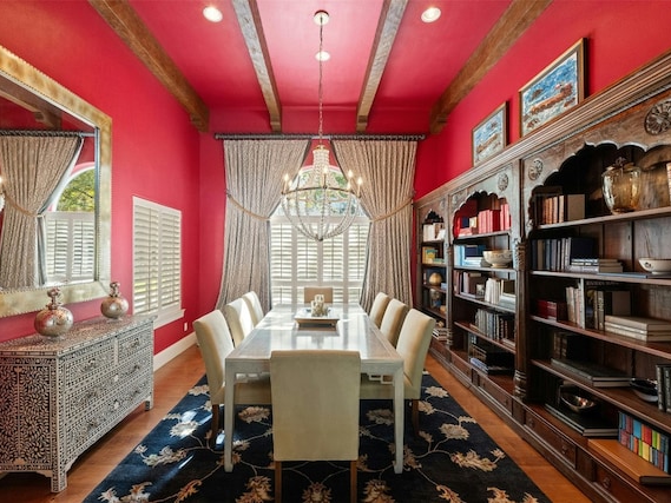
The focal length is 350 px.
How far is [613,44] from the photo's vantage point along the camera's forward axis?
2.44 metres

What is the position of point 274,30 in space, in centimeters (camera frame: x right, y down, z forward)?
(-62, -221, 349)

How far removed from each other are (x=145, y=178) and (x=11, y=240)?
6.30 feet

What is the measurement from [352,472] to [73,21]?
3.74 meters

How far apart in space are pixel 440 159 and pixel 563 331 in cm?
335

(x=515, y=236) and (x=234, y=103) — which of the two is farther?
(x=234, y=103)

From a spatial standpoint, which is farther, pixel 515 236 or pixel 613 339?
pixel 515 236

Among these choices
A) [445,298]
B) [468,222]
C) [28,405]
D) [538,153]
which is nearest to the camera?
[28,405]

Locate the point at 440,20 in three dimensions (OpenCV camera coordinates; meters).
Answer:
(0.99, -2.20, 3.41)

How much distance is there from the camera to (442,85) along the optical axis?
4.75 metres

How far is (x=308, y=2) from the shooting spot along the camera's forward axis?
10.2 feet

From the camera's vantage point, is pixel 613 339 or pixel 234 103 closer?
pixel 613 339

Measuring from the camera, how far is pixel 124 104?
3389 millimetres

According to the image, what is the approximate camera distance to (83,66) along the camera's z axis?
2786mm

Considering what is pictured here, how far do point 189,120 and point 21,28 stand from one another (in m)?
2.85

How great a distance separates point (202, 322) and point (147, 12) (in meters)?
2.94

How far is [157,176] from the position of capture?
13.4 feet

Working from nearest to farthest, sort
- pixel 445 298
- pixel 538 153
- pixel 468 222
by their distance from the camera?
1. pixel 538 153
2. pixel 468 222
3. pixel 445 298

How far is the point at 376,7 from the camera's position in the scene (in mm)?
3185

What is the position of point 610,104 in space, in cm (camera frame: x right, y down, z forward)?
(143, -77, 191)

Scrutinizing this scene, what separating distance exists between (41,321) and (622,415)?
3.44 meters

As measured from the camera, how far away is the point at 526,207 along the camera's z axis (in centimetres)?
269

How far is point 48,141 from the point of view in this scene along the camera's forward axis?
2.38m
